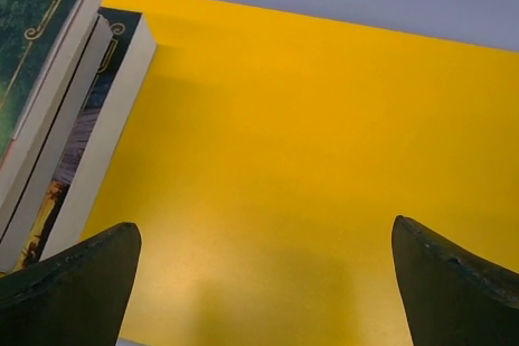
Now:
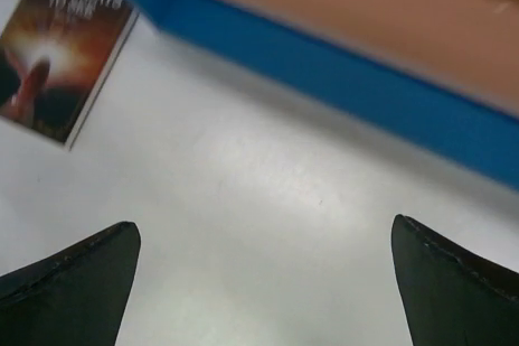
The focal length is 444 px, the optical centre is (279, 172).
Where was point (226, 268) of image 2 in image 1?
out of view
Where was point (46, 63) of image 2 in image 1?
out of view
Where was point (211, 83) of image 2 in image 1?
hidden
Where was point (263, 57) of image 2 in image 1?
hidden
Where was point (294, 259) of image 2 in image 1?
out of view
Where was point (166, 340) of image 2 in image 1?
out of view
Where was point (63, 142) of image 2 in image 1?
out of view
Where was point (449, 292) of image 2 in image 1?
on the gripper
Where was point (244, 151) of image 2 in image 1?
out of view
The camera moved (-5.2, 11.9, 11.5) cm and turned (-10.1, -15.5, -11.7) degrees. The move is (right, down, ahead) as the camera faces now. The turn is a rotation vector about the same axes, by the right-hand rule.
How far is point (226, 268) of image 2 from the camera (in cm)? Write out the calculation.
Match in image 1: out of view, so can't triangulate
Depth by eye ≈ 36.9 cm
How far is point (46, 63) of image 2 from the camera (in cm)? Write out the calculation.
Match in image 1: out of view, so can't triangulate
Depth by eye ≈ 45.3 cm
